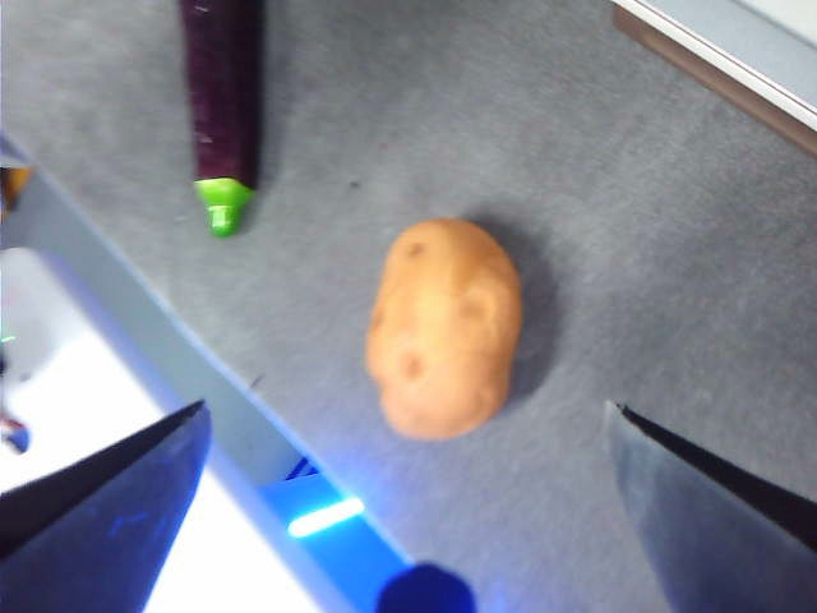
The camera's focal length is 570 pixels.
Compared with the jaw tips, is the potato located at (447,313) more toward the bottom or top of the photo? Top.
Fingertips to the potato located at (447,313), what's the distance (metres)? Approximately 0.09 m.
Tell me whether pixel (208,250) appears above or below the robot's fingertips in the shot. Above.
